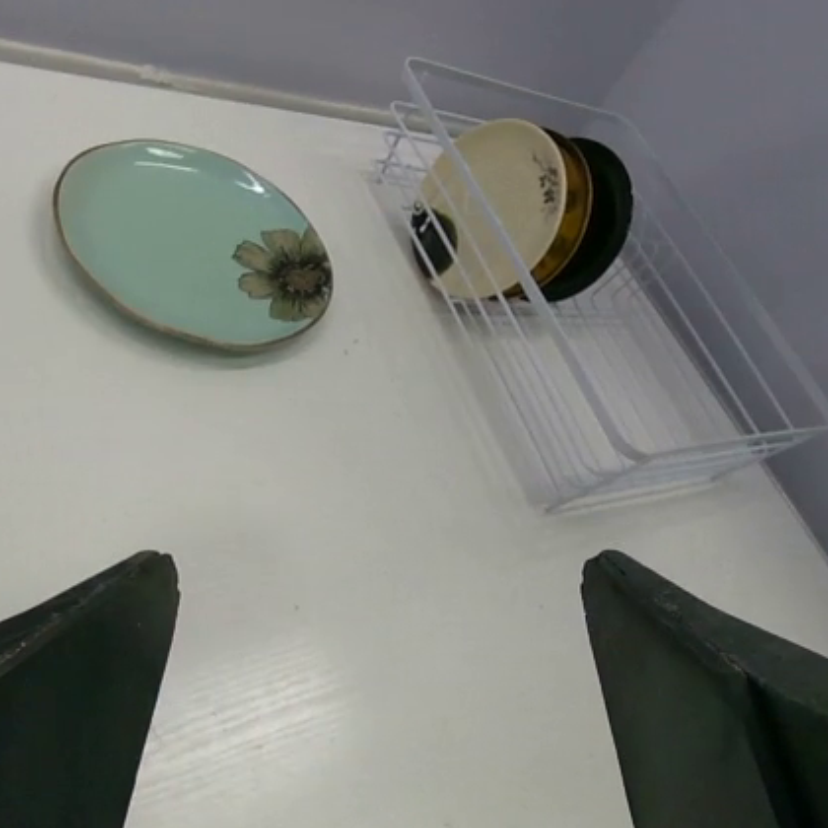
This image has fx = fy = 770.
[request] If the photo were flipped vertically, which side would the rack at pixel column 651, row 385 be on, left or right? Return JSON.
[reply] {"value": "right"}
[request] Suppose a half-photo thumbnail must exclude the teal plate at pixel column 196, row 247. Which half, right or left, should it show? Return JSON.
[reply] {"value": "right"}
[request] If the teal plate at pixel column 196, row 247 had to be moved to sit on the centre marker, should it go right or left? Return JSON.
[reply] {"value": "right"}
